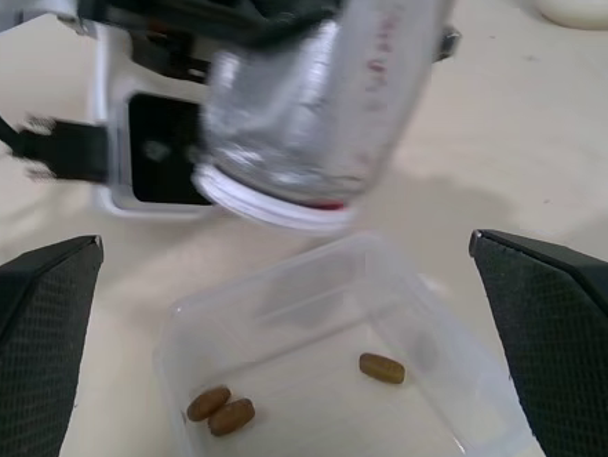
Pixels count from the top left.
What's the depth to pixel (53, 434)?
Around 7.5 cm.

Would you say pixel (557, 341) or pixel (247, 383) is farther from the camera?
Pixel (247, 383).

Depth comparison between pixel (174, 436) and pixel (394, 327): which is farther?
Pixel (394, 327).

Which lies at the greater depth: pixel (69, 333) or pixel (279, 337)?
Pixel (279, 337).

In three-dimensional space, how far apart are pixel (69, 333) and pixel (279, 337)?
Around 17.7 cm.

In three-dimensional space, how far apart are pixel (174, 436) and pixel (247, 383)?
Around 3.8 cm.

